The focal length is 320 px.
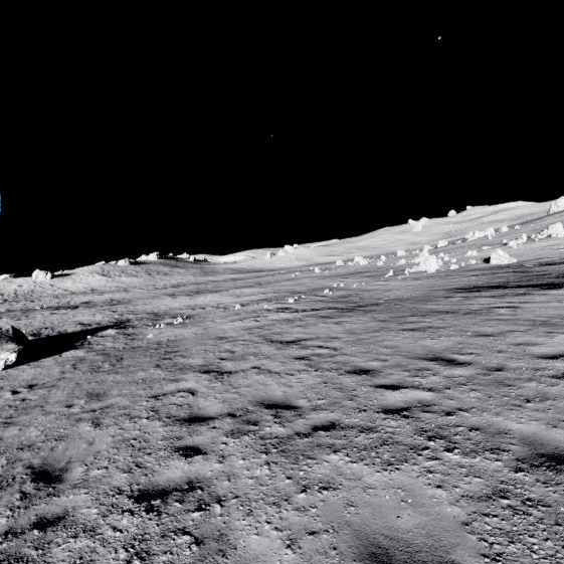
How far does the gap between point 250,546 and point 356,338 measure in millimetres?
8138

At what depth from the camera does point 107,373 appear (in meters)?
11.3

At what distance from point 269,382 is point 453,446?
14.4ft

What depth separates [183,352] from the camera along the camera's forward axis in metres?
12.6

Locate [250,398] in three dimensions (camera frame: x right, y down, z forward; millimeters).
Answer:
(-705, 2638, 7089)

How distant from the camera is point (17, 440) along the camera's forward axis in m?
6.69

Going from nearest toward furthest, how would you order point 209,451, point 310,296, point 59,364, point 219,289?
point 209,451 < point 59,364 < point 310,296 < point 219,289

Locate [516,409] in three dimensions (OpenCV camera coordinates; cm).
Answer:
(377, 208, 520)

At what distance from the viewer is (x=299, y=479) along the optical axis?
4215mm

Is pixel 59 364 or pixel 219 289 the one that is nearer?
pixel 59 364

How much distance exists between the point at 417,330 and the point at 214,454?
809cm

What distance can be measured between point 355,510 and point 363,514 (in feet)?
0.33

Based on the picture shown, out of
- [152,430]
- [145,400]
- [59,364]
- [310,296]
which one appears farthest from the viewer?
[310,296]

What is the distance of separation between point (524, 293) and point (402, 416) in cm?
1257

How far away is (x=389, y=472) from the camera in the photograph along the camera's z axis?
4119 mm

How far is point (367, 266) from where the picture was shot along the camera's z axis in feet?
150

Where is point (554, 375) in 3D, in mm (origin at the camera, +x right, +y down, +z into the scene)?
(5206, 1811, 6226)

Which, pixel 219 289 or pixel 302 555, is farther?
pixel 219 289

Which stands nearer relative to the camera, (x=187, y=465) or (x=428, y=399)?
(x=187, y=465)

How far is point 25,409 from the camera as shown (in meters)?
8.72

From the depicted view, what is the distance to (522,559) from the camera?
9.17ft

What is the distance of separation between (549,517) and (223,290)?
123ft

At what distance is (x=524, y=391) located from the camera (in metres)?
5.76
